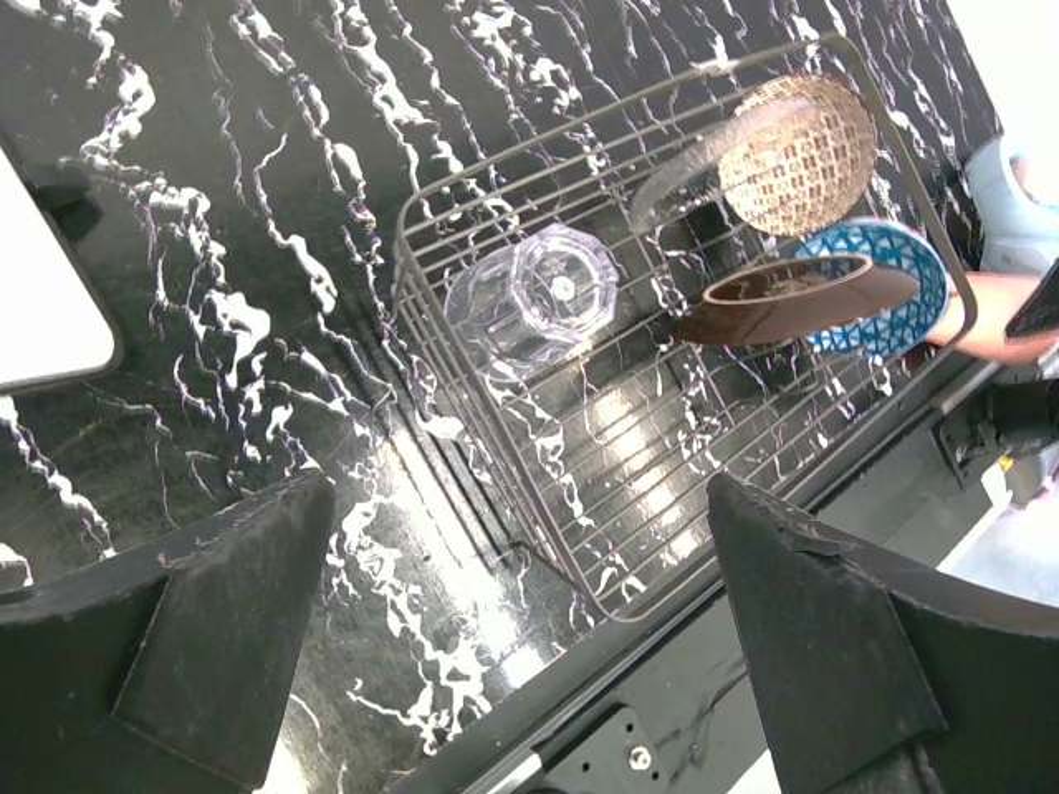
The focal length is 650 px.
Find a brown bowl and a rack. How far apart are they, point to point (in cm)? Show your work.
Brown bowl: at (791, 298), depth ≈ 39.5 cm
Rack: at (604, 447), depth ≈ 47.6 cm
Difference across the image ≈ 14.4 cm
Depth difference = 47.6 − 39.5 = 8.1 cm
Straight-line distance = √(difference across the image² + depth difference²) = √(14.4² + 8.1²) = 16.5 cm
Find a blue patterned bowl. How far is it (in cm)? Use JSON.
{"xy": [891, 243], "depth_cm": 45.7}
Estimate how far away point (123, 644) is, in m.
0.072
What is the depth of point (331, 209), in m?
0.418
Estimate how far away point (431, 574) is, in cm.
41.1
